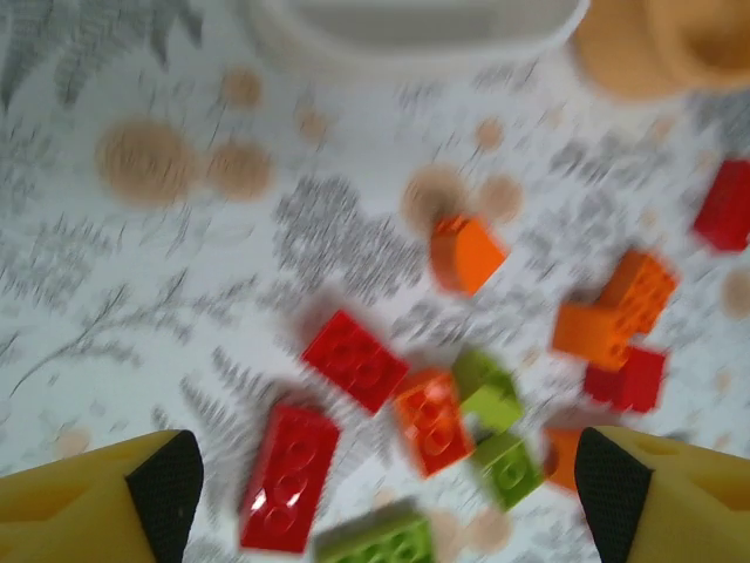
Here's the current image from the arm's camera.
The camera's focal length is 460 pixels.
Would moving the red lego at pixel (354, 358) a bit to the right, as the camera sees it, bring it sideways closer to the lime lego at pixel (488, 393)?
Yes.

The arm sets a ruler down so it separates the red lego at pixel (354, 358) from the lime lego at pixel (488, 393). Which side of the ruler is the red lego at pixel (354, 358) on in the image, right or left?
Left.

